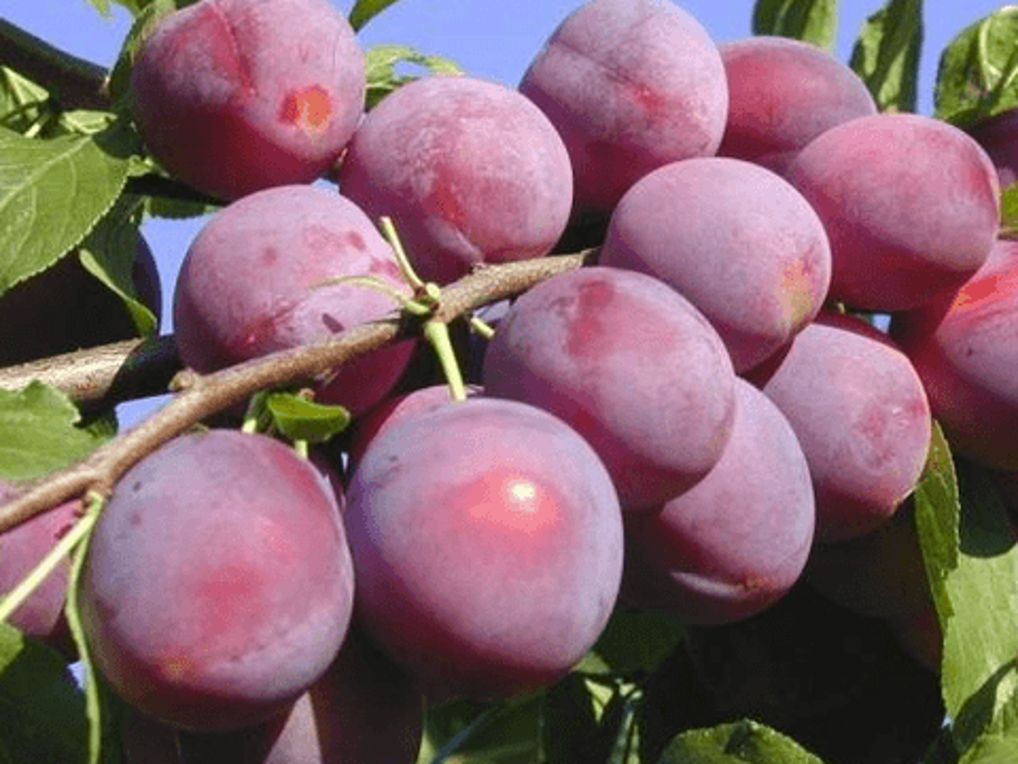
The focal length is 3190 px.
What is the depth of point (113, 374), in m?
0.577
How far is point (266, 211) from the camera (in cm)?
54.1
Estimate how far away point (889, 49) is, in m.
0.771
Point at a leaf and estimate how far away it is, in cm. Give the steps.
Pixel: (980, 595)
Edge pixels: (957, 712), (989, 480)
Size in the image = sqrt((989 - 957)^2 + (712 - 480)^2) = 234 px
Actual size: about 4.5 cm
Distance from the camera = focal length * actual size / size in the image = 3190 * 4.5 / 234 = 61.3 cm
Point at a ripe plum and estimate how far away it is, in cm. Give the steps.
Pixel: (217, 582)
Edge pixels: (183, 726), (253, 436)
Size in the image = sqrt((253 - 183)^2 + (726 - 436)^2) = 298 px
Actual size: about 4.5 cm
Distance from the camera = focal length * actual size / size in the image = 3190 * 4.5 / 298 = 48.2 cm
